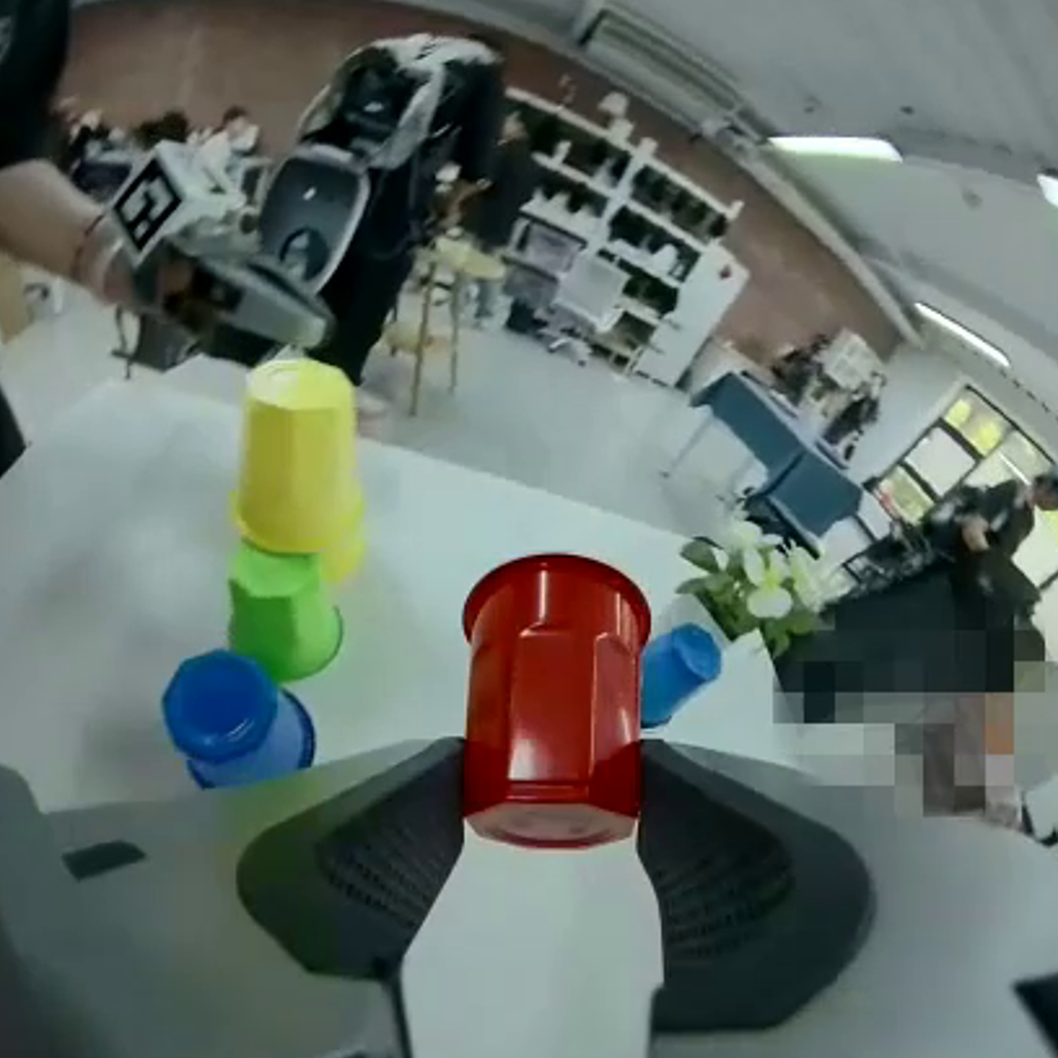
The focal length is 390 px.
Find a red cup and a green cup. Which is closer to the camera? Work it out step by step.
Red cup: at (556, 628), depth ≈ 10.9 cm
Green cup: at (283, 623), depth ≈ 17.8 cm
Compare the depths: 10.9 < 17.8
Closer to the camera: red cup
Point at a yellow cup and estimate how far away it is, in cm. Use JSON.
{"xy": [296, 486], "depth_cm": 16.2}
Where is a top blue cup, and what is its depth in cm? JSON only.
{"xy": [683, 659], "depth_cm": 26.3}
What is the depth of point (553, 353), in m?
3.263
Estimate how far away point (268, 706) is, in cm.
13.8
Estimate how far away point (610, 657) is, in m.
0.107
